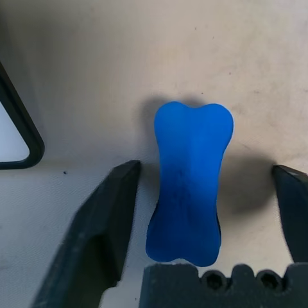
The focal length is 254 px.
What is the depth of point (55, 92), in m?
0.12
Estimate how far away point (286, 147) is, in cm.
12.5
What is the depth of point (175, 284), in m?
0.06
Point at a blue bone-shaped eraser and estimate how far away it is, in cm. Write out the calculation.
Location: (188, 186)
Endpoints: (179, 258), (195, 107)
Size in the image = sqrt((195 - 179)^2 + (258 - 107)^2) = 152 px
True size: about 6.8 cm
Depth = focal length * true size / size in the image = 254 * 6.8 / 152 = 11.4 cm
